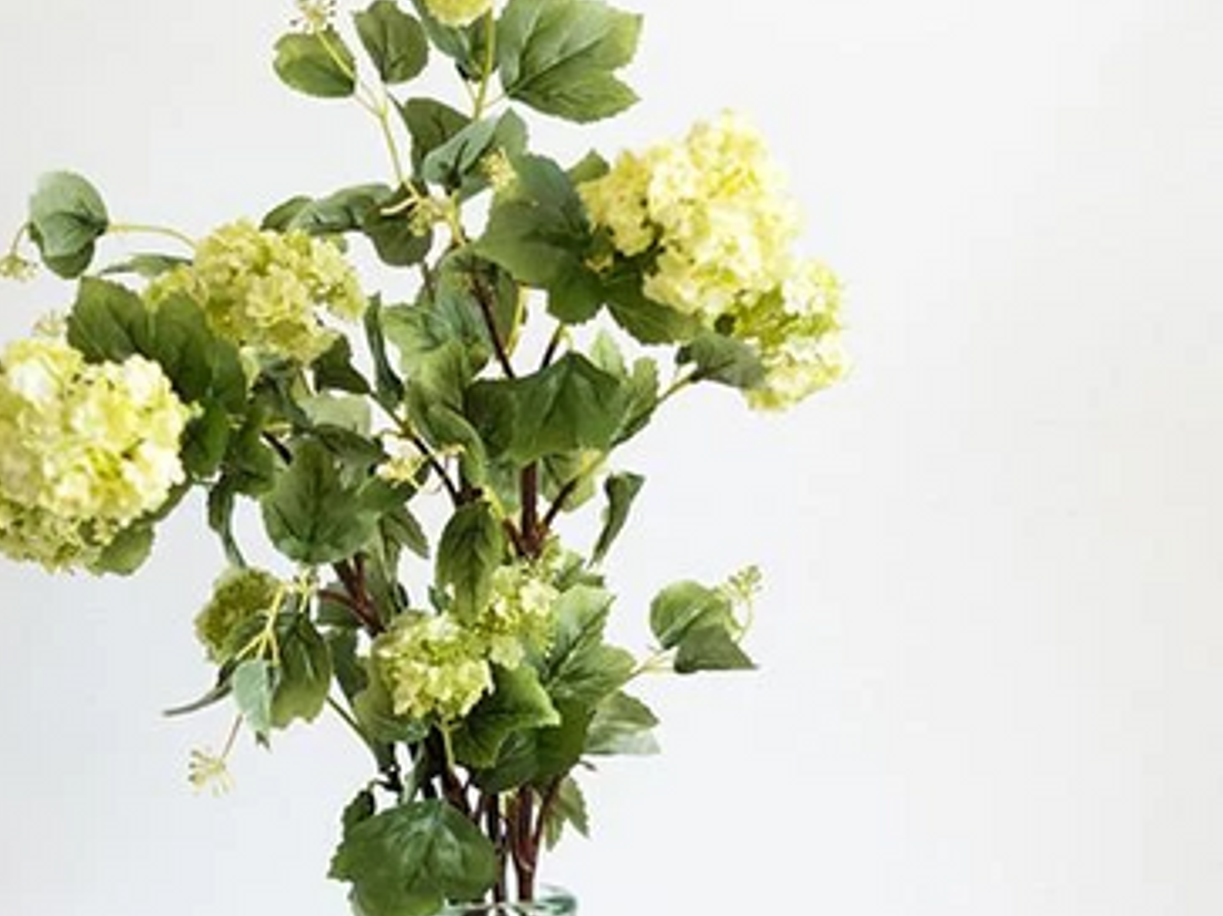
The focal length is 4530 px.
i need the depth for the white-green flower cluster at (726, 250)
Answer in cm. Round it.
about 168 cm
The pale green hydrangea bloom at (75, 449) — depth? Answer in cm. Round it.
about 167 cm
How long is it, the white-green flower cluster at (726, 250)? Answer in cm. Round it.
about 11 cm
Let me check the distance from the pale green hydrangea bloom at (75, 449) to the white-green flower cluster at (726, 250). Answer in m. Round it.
about 0.25 m
